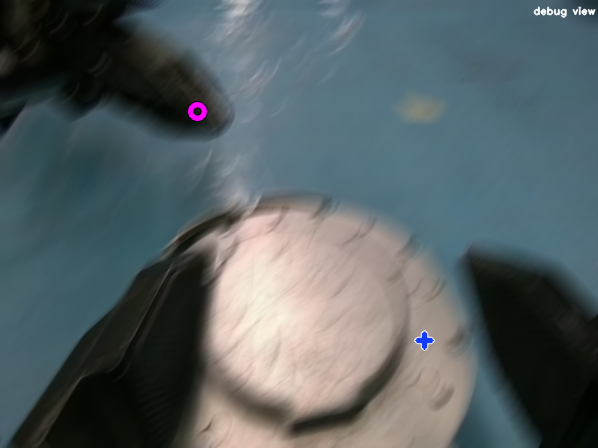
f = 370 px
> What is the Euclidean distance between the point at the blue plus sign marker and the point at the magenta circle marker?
10.9 cm
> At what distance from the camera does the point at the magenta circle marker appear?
13.8 cm
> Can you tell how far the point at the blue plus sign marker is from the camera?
9.2 cm
